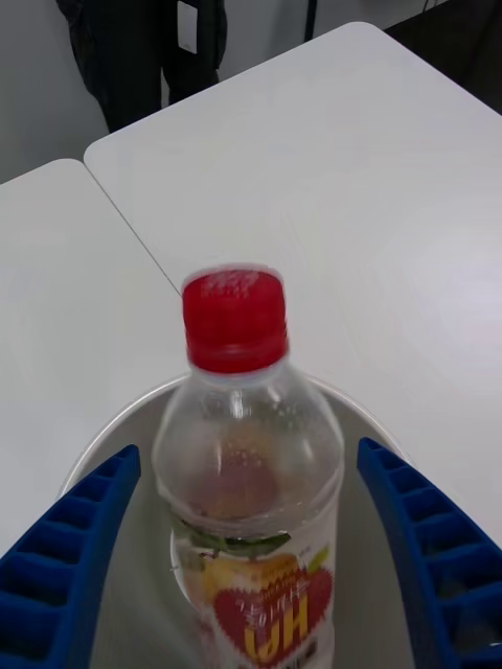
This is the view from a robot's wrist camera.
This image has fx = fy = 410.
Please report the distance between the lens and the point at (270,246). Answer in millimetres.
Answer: That's 551 millimetres.
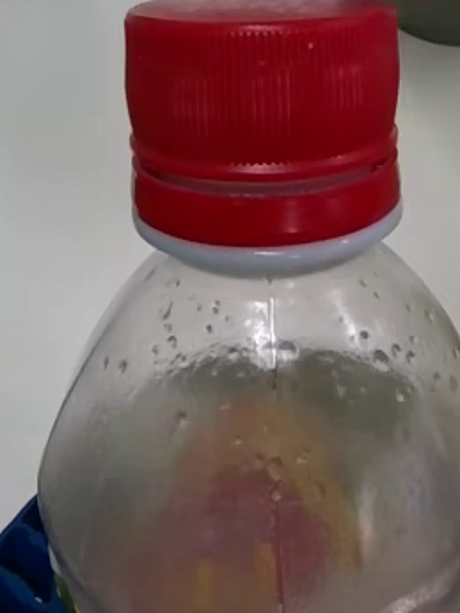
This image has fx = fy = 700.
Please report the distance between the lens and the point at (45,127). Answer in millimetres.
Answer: That's 468 millimetres.
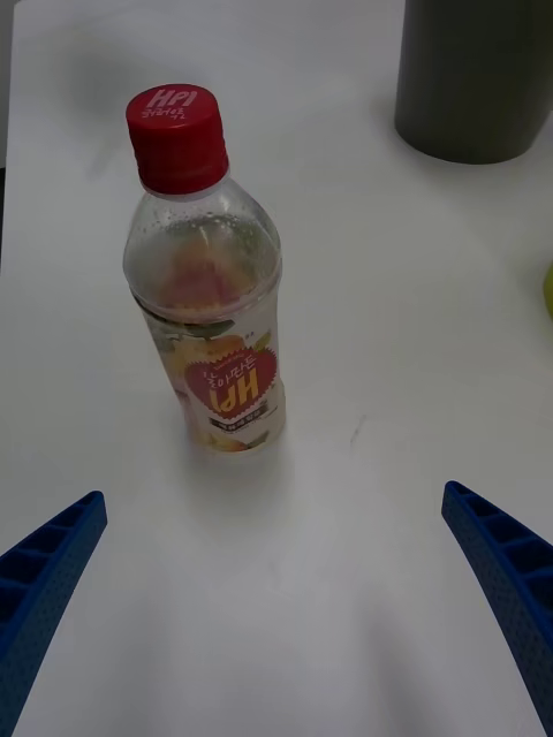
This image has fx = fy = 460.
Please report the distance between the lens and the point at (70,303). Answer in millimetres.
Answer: That's 365 millimetres.
